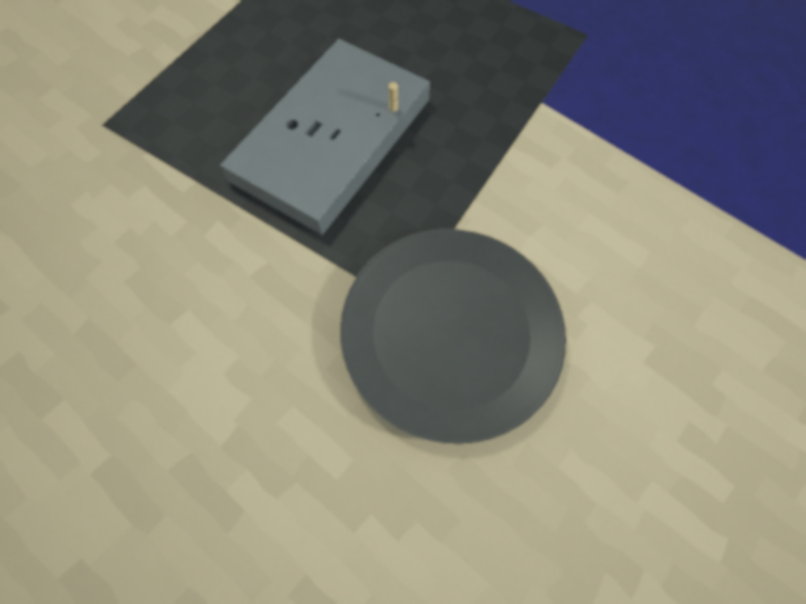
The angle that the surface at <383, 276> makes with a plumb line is 69 degrees.
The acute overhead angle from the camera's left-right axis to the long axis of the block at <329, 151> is 58 degrees.
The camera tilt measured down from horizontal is 68 degrees.
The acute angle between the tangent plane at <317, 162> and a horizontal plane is 0 degrees.
